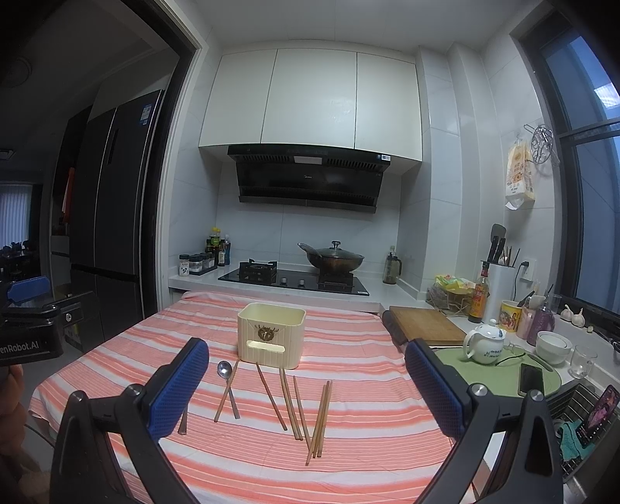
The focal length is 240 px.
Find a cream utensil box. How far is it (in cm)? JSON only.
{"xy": [270, 331], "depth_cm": 53.8}
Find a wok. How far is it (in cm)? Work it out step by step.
Location: (332, 261)
Edges: (330, 246), (332, 274)
Size in pixels = sqrt((332 - 330)**2 + (274 - 246)**2) = 28 px
True size ~ 14.7 cm
Depth = focal length * true size / size in pixels = 240 * 14.7 / 28 = 126.0 cm
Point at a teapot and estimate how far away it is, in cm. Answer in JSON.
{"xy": [483, 343], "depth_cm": 42.8}
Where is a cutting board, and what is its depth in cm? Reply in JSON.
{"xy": [431, 326], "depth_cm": 68.3}
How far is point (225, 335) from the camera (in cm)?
68.5
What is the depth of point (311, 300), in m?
1.009
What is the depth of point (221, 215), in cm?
157.0
